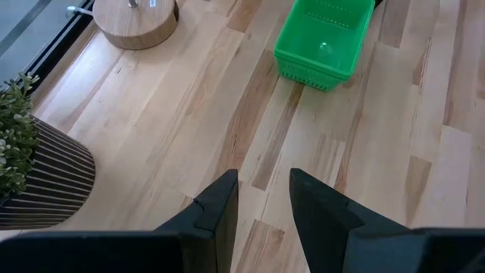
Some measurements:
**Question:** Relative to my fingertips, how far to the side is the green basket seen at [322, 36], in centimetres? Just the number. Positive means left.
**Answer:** -12.8

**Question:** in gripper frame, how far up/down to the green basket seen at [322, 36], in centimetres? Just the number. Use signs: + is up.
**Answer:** 7.7

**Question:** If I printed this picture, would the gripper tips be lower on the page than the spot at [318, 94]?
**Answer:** yes

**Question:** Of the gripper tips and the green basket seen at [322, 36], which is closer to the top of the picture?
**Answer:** the green basket seen at [322, 36]

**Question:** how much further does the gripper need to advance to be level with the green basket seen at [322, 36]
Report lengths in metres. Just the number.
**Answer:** 0.377

